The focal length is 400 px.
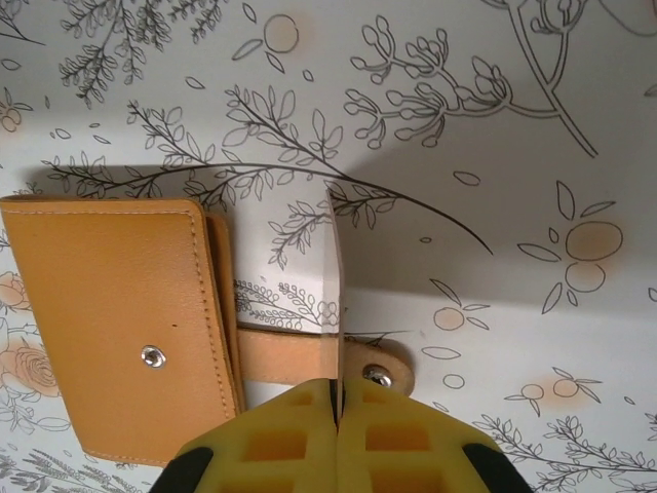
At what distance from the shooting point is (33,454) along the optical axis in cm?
19.8

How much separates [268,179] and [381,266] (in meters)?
0.041

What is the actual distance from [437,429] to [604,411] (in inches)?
3.26

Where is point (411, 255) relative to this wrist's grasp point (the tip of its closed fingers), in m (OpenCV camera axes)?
(0.021, -0.033, 0.020)

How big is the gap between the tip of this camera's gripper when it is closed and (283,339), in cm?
4.2

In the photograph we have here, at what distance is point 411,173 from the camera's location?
0.105m

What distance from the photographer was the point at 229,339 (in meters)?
0.130

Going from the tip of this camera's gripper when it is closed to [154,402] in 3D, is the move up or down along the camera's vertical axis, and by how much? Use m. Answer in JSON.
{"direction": "down", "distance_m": 0.019}

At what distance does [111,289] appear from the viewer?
0.125m

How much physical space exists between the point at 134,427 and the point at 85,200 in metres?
0.087

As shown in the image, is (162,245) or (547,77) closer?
(547,77)

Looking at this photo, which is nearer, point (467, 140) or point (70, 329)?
point (467, 140)

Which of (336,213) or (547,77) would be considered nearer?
(547,77)

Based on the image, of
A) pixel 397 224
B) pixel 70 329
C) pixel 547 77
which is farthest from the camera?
pixel 70 329

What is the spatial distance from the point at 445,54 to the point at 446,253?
5.0 centimetres

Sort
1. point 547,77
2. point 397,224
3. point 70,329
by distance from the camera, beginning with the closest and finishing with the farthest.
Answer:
point 547,77 < point 397,224 < point 70,329

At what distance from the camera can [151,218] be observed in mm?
112

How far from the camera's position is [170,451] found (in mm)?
149

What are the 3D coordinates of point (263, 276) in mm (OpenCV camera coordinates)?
(-22, 10, 127)

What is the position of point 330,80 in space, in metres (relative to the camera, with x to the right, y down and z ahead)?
(0.000, -0.042, 0.101)

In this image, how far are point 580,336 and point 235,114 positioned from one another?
114mm

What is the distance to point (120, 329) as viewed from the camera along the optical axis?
13.0 cm

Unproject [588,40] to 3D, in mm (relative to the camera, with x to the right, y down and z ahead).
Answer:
(56, -44, 86)

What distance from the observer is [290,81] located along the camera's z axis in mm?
103

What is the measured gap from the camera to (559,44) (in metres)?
0.087

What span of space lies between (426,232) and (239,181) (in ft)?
0.181

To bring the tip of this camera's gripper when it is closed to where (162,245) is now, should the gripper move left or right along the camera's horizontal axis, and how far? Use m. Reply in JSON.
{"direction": "left", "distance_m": 0.050}
